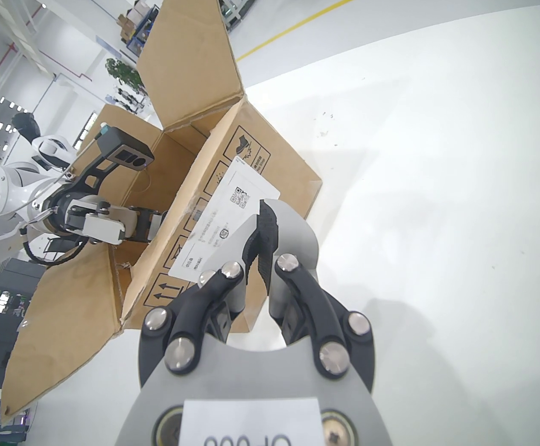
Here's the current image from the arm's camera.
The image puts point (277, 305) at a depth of 90 millimeters.
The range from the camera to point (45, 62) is 3899 millimeters.
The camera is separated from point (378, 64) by 301 millimeters.
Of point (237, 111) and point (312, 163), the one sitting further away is point (312, 163).
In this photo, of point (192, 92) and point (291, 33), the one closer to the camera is point (192, 92).
